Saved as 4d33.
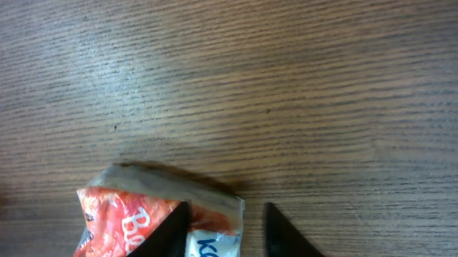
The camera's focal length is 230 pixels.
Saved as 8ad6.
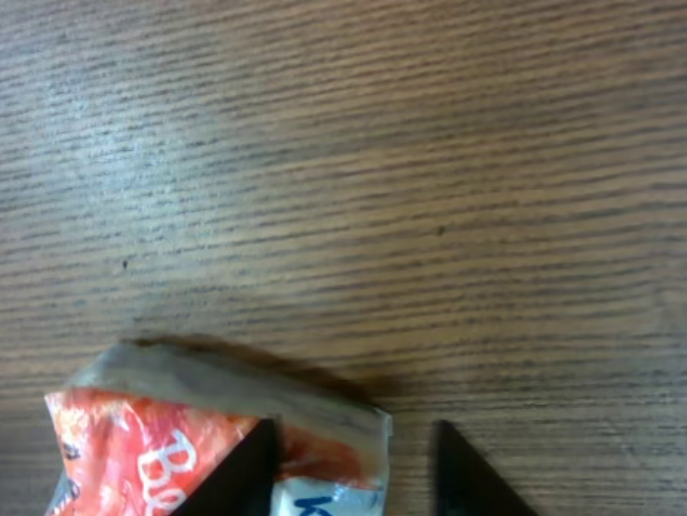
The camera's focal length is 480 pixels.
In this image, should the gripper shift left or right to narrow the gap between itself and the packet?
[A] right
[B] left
[B]
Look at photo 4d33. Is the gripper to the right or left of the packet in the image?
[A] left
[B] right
[B]
